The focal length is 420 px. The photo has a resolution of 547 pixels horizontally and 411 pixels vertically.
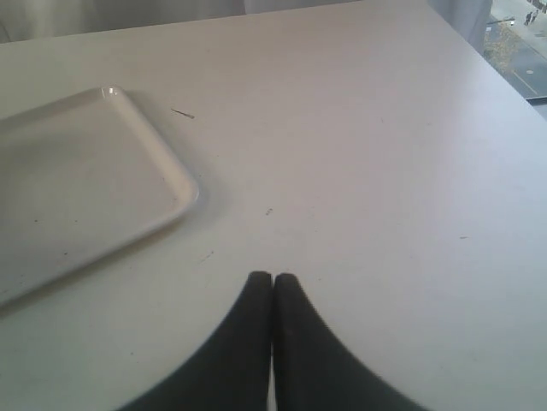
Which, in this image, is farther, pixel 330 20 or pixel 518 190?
pixel 330 20

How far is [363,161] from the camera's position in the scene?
1.198 feet

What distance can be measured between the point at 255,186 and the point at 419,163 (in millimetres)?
139

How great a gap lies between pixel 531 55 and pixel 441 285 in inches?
90.98

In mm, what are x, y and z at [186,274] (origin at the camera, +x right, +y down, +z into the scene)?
(-60, 59, 296)

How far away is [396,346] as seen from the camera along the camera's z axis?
242 mm

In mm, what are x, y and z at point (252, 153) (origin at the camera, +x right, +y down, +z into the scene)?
(-19, -33, 390)

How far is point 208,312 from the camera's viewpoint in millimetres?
271

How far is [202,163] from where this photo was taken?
38.8cm

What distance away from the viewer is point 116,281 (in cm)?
29.9

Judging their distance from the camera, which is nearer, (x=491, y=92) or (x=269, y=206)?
(x=269, y=206)

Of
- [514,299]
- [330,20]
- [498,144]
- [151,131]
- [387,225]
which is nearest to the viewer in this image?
[514,299]

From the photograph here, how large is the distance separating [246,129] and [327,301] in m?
0.210

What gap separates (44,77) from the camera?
561 millimetres

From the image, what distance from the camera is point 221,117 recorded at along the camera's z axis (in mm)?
442

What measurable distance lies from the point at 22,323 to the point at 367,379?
287 mm

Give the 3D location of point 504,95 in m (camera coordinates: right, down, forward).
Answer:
(0.226, -0.092, 0.415)

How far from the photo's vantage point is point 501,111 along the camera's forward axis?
0.397 metres

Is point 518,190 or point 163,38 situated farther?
point 163,38

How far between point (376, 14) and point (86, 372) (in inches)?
21.97

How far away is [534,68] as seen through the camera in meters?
2.023

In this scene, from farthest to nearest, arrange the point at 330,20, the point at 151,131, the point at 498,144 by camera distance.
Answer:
the point at 330,20 → the point at 151,131 → the point at 498,144

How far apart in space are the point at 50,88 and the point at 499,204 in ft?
1.690
